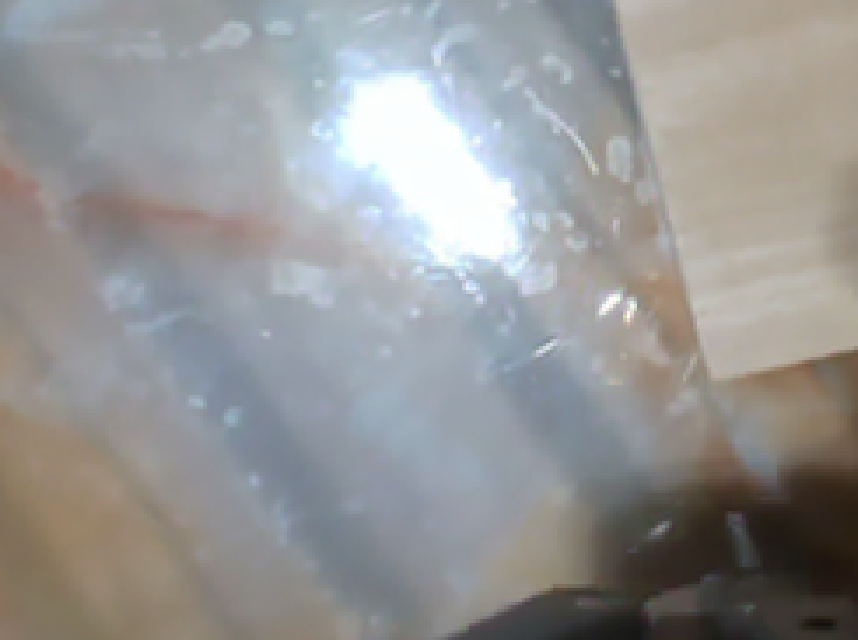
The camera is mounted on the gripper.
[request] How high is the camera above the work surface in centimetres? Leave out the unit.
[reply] 27.4
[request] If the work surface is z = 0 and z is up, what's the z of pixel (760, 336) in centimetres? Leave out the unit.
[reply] 5.7
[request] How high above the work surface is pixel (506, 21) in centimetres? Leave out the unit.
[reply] 0.0
